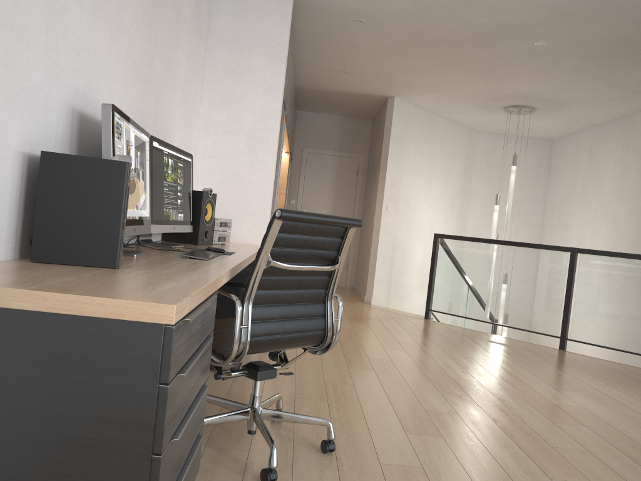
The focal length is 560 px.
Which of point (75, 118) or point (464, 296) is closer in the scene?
point (75, 118)

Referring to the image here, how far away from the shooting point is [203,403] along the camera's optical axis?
1726mm

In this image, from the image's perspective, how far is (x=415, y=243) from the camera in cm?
784

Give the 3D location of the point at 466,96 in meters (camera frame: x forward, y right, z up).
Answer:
(6.74, 1.77, 1.75)

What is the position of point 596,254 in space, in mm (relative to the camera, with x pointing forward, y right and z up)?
(5227, 2602, -133)

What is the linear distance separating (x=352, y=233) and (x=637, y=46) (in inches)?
147

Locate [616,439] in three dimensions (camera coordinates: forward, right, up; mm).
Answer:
(2907, 1552, -1044)

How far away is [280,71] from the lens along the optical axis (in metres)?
4.13

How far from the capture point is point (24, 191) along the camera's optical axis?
167 centimetres

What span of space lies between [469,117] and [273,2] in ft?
14.7

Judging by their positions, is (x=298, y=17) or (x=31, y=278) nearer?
(x=31, y=278)

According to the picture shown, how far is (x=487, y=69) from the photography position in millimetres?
5631

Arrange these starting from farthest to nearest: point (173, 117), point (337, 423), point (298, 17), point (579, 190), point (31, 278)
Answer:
point (579, 190) → point (298, 17) → point (173, 117) → point (337, 423) → point (31, 278)

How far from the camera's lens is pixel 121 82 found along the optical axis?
240cm

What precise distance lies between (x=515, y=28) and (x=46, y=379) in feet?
14.6

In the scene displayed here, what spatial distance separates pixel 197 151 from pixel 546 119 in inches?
209

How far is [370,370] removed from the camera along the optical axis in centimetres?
380

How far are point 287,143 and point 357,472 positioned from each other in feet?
16.1

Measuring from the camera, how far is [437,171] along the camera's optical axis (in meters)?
8.06

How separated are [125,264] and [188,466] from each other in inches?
27.5

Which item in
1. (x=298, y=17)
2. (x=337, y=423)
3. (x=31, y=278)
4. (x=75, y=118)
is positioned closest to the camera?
(x=31, y=278)

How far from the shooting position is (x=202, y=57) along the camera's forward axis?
4.03 m
